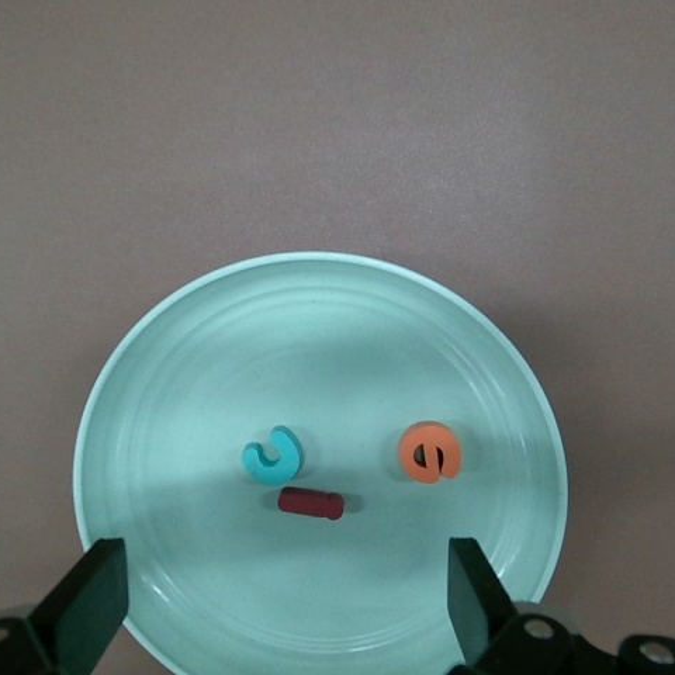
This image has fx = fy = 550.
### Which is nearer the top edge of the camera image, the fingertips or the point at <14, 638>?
the fingertips

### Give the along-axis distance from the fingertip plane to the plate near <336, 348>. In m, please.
0.071 metres

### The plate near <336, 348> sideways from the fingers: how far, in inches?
0.6 inches right

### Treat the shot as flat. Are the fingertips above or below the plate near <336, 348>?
below

